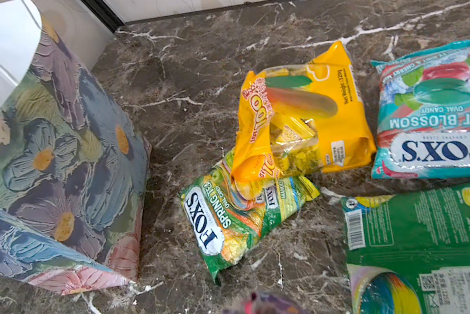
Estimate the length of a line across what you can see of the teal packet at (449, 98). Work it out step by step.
Actual size ≈ 14.1 cm
Edge pixels: (446, 45), (454, 177)
Apparent size = √((454 − 446)² + (177 − 45)²) = 132 px
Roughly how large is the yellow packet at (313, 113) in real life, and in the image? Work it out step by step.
Actual size ≈ 14.9 cm
Edge pixels: (237, 135), (362, 100)
Apparent size = √((362 − 237)² + (135 − 100)²) = 130 px
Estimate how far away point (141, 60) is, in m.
0.687
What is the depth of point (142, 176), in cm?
46.2
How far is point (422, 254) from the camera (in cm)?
27.0
